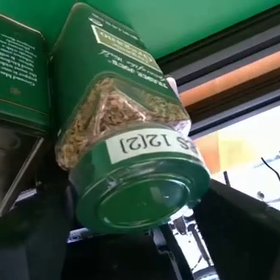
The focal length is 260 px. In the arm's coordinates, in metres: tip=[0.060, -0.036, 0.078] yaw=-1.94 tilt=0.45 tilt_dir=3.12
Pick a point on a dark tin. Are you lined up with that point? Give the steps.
Dark tin: pixel (0, 113)
Where the gripper would land: (96, 71)
Offset right in the image ≈ -0.046 m
Offset up in the image ≈ 0.032 m, ignoring height (the point only appears below the landing spot because of the viewpoint)
Image right, in the arm's axes = (cos(yaw), sin(yaw)) = (cos(-1.94), sin(-1.94)) = (-0.361, -0.933)
Image up, in the arm's axes = (-sin(yaw), cos(yaw)) = (0.933, -0.361)
Move = offset right · image right + offset up · image up = -0.046 · (-0.361, -0.933) + 0.032 · (0.933, -0.361) = (0.046, 0.031) m
New position = tip + move = (0.060, -0.036) + (0.046, 0.031) = (0.106, -0.005) m
Length of the move = √(0.046² + 0.031²) = 0.055 m
Lined up (within 0.02 m)? 0.055 ≥ 0.02, so no
